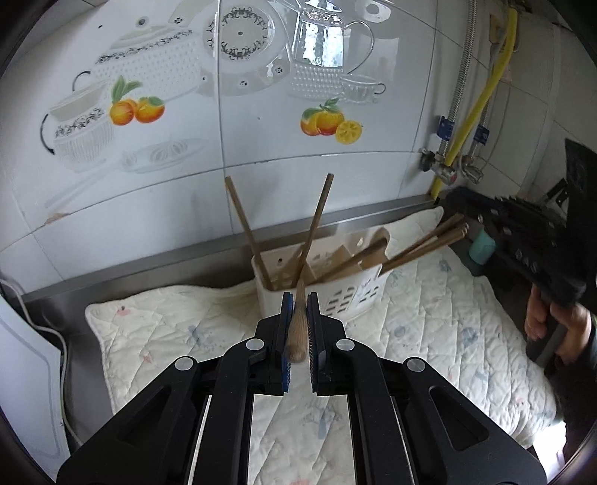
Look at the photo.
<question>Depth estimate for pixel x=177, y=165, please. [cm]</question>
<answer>23.2cm</answer>
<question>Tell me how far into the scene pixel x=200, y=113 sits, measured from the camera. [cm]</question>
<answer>20.4cm</answer>
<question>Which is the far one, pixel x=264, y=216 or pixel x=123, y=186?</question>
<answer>pixel x=264, y=216</answer>
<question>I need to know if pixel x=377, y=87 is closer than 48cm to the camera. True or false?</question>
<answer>true</answer>
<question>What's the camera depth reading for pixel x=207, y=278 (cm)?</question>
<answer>33.2cm</answer>
